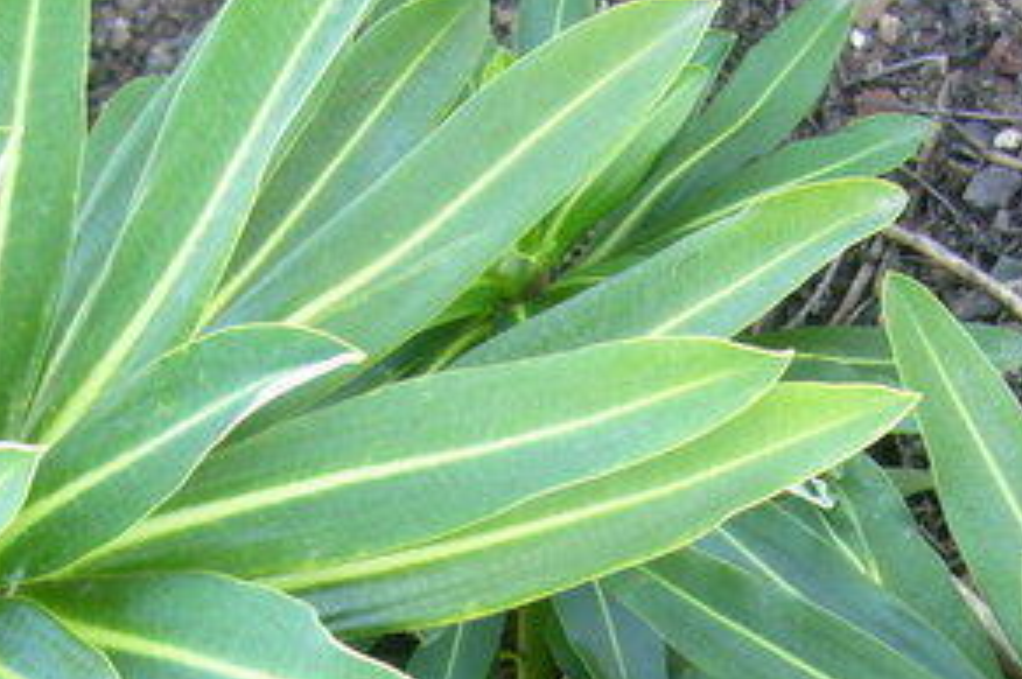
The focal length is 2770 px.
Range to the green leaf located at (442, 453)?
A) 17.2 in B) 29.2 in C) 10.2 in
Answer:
A) 17.2 in
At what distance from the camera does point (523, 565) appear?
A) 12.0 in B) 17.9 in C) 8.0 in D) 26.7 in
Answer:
B) 17.9 in
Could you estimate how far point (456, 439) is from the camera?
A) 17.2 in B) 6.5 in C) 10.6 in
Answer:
A) 17.2 in
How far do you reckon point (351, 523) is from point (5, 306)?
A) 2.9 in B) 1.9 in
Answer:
A) 2.9 in
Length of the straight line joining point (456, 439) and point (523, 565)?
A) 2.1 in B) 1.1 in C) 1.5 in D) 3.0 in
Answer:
B) 1.1 in
